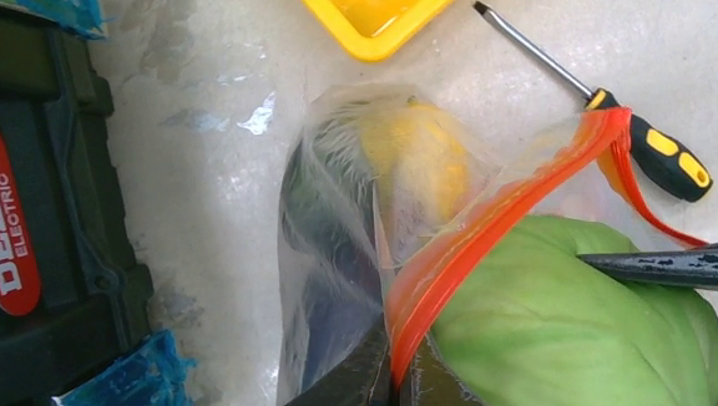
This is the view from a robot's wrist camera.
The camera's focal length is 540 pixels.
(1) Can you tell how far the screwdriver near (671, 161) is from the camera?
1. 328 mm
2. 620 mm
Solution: 1. 328 mm
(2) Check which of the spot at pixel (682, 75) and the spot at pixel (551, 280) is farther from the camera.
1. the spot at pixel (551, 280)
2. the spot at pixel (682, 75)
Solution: 2. the spot at pixel (682, 75)
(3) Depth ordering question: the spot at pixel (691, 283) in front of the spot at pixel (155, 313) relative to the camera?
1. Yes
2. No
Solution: 1. Yes
